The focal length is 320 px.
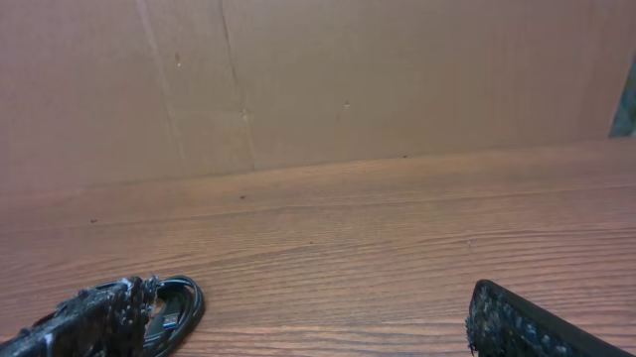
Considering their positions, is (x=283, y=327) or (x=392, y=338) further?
(x=283, y=327)

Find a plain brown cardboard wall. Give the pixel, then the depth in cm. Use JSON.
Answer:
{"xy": [398, 68], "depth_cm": 55.7}

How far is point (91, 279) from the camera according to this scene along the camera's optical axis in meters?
0.404

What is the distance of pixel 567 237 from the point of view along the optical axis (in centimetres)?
36.1

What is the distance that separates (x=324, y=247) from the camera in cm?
40.2

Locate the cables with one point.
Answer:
(184, 303)

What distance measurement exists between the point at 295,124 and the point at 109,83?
0.356 metres

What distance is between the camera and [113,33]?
56.0 cm

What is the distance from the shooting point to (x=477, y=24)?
52.0cm

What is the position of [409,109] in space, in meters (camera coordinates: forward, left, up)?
(0.585, -0.172, 0.123)

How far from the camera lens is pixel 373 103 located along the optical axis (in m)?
0.585

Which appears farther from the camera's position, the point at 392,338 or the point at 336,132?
the point at 336,132

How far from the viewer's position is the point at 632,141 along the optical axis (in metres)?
0.556

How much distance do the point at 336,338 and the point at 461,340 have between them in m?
0.106

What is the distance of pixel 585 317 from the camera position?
0.893 feet

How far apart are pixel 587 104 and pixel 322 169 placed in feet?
1.586

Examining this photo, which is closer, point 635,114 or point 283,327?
point 283,327

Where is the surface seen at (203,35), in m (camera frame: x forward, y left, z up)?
(0.554, 0.194, 0.246)

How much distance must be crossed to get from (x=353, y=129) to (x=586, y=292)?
0.410m
